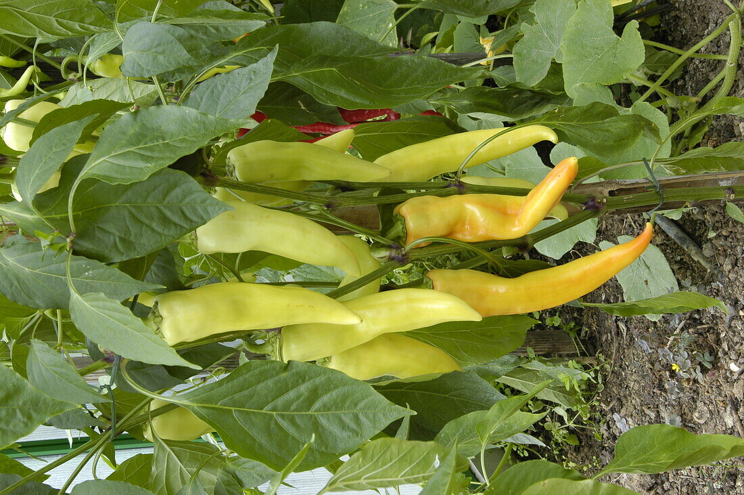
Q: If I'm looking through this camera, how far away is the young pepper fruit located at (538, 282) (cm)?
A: 57.3cm.
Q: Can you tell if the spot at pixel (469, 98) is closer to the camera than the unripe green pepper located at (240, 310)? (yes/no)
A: No.
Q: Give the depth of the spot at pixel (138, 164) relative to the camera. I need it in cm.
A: 41.3cm.
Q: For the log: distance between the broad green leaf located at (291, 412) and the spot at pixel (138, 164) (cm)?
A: 16.4cm.
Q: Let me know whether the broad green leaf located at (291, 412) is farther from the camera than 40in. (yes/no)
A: No.
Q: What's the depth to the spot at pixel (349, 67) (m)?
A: 0.510m.
